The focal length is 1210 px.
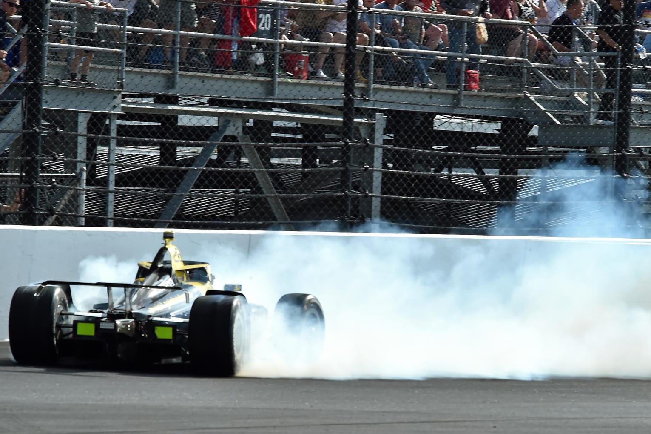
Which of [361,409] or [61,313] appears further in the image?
[61,313]

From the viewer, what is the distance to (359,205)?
11332 mm

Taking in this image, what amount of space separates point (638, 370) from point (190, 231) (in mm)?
4127

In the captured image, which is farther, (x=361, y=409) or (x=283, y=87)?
(x=283, y=87)

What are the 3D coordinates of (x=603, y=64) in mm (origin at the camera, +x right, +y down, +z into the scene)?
(3133, -1722, 13714)

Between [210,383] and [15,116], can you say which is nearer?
[210,383]

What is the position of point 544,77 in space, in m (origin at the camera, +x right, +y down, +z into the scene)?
(2.55, -1.62, 14.14)

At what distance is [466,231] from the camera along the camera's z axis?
1318cm

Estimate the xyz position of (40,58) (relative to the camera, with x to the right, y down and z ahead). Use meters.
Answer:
(-2.47, -1.37, 10.53)

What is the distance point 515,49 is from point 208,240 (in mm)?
5183

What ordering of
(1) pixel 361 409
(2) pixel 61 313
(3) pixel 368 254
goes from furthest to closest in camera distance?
(3) pixel 368 254 → (2) pixel 61 313 → (1) pixel 361 409

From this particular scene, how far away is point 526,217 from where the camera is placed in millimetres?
11812

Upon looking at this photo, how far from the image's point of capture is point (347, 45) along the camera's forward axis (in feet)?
36.8

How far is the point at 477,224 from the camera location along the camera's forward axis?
1251 centimetres

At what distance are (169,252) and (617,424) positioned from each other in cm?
373

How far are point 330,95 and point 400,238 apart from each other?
11.0 ft

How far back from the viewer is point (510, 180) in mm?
13712

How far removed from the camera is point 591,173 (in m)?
11.5

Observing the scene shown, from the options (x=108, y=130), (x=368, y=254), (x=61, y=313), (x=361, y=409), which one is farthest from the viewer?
(x=108, y=130)

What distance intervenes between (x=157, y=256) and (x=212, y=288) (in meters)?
0.68

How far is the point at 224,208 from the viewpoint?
1562 centimetres

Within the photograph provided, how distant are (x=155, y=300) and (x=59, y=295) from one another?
0.69m

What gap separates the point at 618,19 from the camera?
1351 cm
